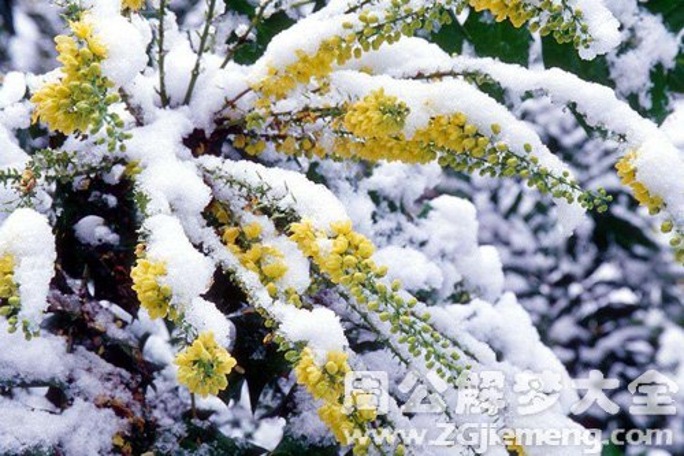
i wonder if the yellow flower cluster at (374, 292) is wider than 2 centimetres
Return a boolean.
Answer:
true
